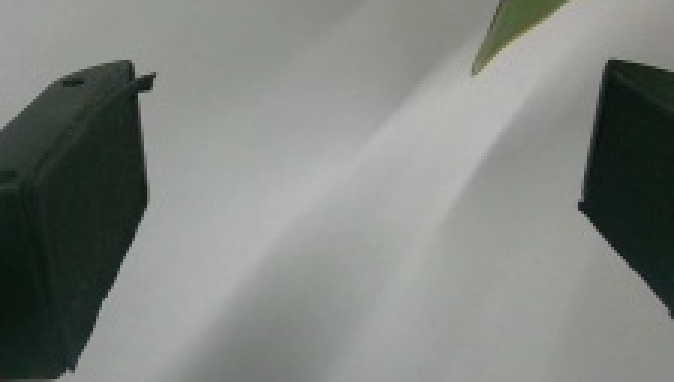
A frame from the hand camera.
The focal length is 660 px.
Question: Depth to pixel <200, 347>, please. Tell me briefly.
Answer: Close to 13.5 centimeters.

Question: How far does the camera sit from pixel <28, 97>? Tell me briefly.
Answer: Approximately 14.9 centimeters.

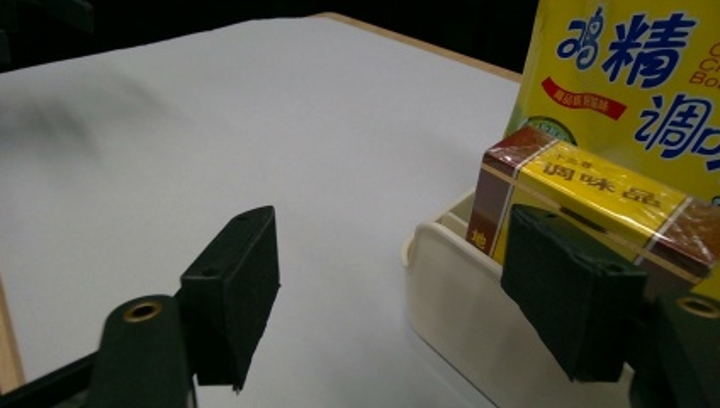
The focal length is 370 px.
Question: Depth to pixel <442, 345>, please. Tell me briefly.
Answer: Close to 17.9 centimeters.

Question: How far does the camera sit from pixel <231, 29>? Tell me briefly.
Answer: Approximately 58.6 centimeters.

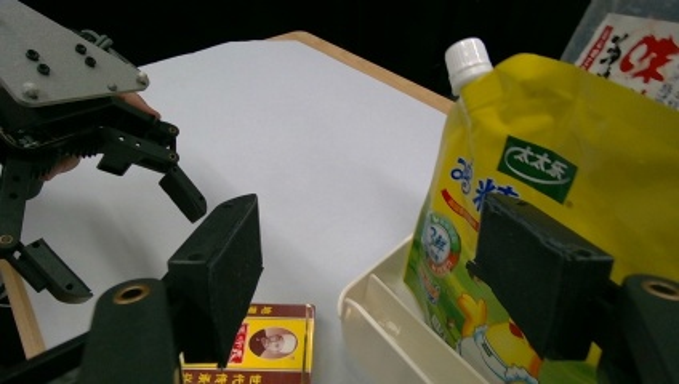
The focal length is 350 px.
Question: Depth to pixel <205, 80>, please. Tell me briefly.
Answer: Close to 54.6 centimeters.

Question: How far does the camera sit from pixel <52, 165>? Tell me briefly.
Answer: Approximately 19.9 centimeters.

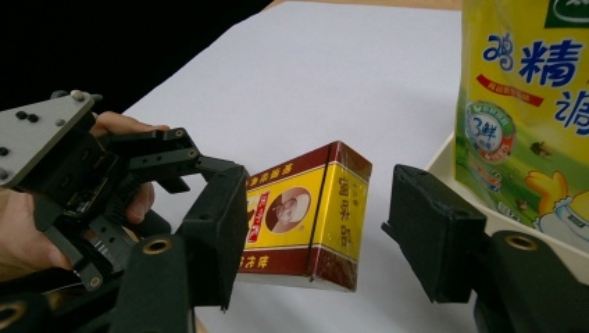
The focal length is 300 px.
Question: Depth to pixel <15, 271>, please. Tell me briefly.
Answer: Close to 21.5 centimeters.

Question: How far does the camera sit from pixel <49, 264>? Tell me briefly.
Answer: Approximately 19.1 centimeters.

